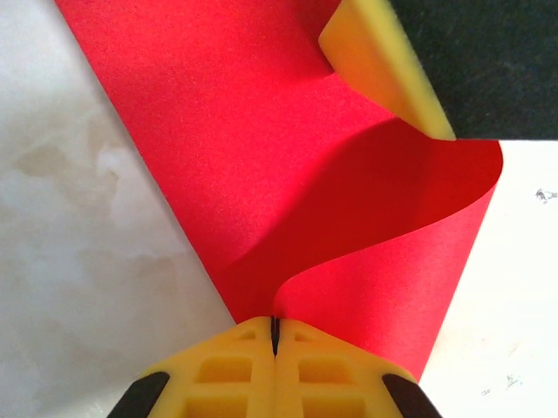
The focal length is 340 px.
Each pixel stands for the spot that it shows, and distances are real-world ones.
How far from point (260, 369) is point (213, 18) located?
0.081 metres

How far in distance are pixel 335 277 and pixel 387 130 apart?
0.154ft

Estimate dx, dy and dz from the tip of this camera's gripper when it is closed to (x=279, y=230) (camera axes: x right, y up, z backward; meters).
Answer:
(0.001, 0.029, -0.006)

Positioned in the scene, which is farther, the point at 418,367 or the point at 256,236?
the point at 418,367

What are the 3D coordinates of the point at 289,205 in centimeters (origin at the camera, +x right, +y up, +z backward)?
(0.5, 0.2, -9.9)

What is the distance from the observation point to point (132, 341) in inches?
3.65

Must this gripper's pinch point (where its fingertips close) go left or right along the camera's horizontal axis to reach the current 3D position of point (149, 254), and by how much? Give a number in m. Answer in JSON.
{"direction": "left", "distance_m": 0.033}

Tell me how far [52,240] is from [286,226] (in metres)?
0.060

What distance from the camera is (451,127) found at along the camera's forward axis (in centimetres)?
6.5

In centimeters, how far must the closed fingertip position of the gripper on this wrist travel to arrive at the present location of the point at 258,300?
1.2

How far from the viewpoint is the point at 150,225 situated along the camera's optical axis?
8.9cm

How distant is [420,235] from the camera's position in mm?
108

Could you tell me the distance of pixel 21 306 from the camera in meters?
0.083

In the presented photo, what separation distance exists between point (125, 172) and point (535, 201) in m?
0.150

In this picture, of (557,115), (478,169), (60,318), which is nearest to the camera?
(557,115)

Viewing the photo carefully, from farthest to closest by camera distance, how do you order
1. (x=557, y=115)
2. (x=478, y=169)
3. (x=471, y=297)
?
(x=471, y=297), (x=478, y=169), (x=557, y=115)

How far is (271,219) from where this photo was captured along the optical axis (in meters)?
0.098

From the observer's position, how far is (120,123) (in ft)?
0.273

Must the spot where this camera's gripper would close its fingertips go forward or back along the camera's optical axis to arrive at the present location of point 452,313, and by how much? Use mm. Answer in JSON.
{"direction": "forward", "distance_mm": 37}

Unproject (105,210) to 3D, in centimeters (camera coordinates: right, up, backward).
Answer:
(-4.2, 0.0, -8.5)

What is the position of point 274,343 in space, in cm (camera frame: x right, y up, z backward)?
(0.0, -2.9, -7.6)

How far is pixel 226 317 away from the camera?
0.100m

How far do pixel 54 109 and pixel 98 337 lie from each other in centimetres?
5.8

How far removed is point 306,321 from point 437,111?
2.59 inches

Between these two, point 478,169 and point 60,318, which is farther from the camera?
point 478,169

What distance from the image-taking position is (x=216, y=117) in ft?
0.290
